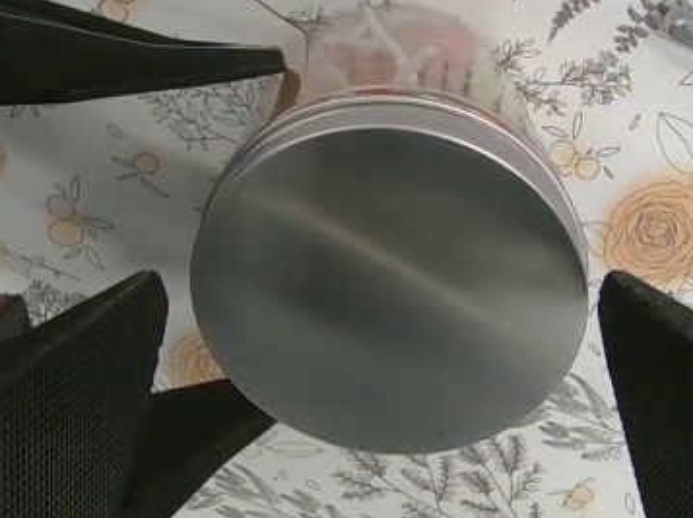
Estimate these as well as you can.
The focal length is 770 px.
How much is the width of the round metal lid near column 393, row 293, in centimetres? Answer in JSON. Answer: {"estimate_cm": 8}
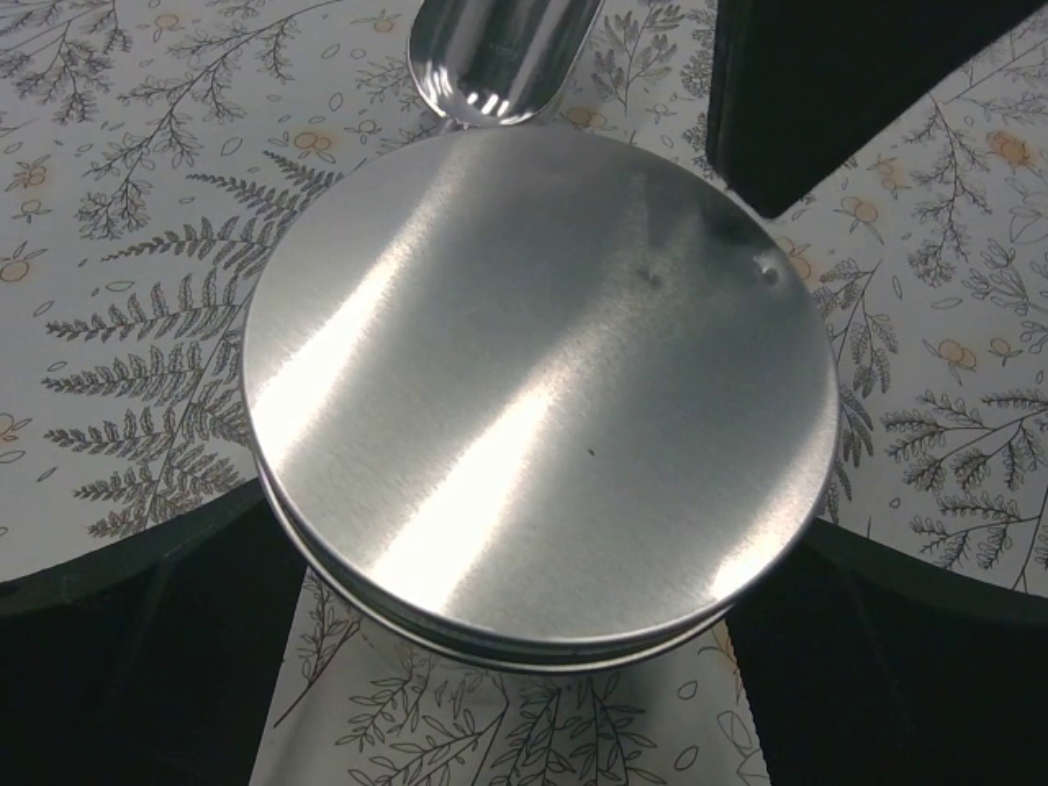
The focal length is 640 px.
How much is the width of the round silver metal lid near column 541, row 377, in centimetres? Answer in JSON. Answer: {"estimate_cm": 8}
